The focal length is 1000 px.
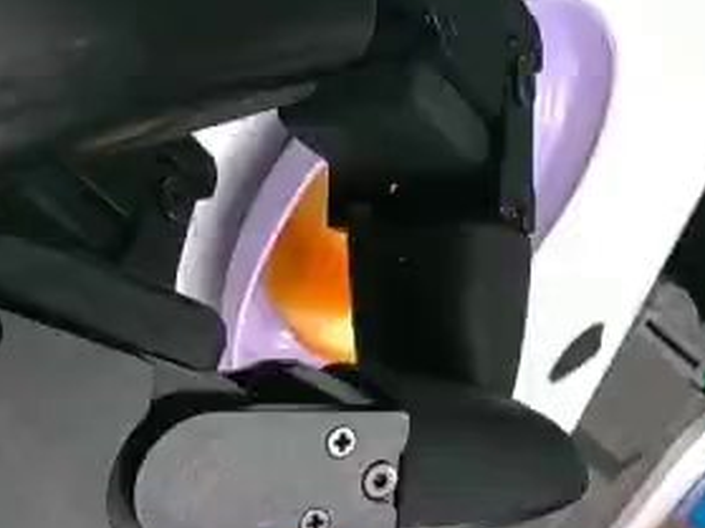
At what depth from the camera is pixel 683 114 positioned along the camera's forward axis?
57.1cm

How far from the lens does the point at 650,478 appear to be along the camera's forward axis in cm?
116.7

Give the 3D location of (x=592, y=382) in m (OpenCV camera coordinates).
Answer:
(0.205, 0.102, 0.839)

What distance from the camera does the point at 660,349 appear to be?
3.409 feet

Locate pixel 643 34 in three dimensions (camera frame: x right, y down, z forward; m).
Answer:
(0.135, -0.107, 0.463)

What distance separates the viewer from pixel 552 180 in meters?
0.443

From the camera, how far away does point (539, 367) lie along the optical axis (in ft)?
2.301

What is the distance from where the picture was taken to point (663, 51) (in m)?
0.493

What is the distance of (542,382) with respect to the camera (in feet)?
2.403

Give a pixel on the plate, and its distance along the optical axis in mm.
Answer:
[582,89], 407 mm

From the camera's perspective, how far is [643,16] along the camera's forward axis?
45.0cm
